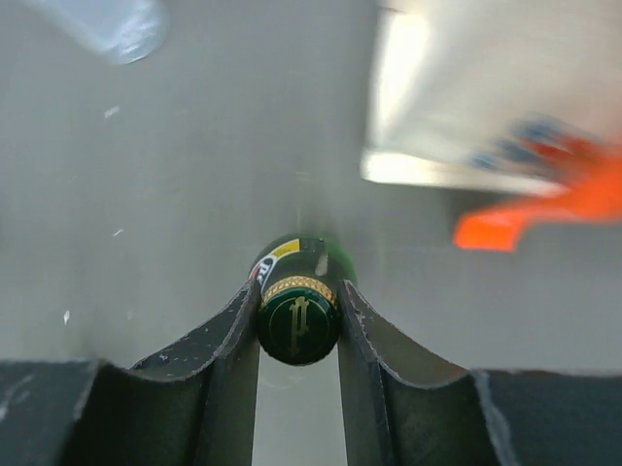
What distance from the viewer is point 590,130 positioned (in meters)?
0.14

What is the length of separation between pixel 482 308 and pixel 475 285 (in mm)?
18

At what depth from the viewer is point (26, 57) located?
1.134ft

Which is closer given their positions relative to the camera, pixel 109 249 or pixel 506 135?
pixel 506 135

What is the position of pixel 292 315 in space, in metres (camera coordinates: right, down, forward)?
(-0.005, 0.022, 0.105)

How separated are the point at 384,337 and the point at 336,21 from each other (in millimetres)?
295

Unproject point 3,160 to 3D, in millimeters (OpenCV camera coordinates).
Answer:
(-284, -70, 347)

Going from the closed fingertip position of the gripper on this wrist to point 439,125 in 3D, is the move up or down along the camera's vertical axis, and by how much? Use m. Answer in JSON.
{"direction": "up", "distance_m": 0.077}

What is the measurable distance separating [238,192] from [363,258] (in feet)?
0.38

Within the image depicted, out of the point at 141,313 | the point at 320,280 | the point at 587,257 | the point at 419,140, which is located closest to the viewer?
the point at 320,280

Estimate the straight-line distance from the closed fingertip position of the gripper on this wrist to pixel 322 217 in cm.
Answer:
16.0

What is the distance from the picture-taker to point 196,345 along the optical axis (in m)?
0.08

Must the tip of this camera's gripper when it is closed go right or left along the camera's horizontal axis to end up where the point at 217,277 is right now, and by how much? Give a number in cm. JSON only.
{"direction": "left", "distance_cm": 7.4}

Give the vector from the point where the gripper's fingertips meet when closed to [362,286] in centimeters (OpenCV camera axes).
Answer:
(4.5, 2.0, 15.0)

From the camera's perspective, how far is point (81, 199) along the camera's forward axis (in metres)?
0.34

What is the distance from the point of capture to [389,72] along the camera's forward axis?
0.949 feet

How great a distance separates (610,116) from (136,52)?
336 mm

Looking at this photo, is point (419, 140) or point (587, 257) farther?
point (587, 257)

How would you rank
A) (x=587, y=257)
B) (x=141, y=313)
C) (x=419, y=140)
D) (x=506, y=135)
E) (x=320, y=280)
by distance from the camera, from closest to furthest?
(x=320, y=280) → (x=506, y=135) → (x=419, y=140) → (x=587, y=257) → (x=141, y=313)

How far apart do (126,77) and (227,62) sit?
93mm

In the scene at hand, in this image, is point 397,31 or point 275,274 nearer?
point 275,274

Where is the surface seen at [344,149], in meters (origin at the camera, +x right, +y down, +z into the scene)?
(0.027, -0.070, 0.304)

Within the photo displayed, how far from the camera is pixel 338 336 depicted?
9.0cm

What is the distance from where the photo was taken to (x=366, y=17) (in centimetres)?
30.4

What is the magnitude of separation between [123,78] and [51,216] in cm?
14.0

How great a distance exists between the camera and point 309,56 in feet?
1.01

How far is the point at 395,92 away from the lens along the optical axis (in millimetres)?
284
